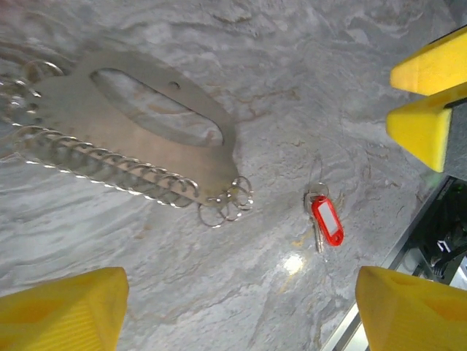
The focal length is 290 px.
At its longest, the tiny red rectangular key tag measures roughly 5.0 centimeters.
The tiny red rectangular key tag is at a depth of 25.9 centimeters.
